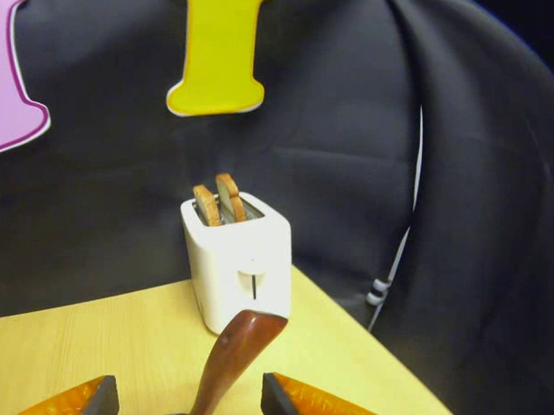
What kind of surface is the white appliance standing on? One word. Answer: Table
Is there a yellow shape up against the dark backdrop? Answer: Yes, near the top
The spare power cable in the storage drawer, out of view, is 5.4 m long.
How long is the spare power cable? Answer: The spare power cable is 5.4 m long.
distance camera the toaster @ x=240, y=270
In mm, please. Just the number. Answer: 326
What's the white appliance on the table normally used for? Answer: Toasting bread
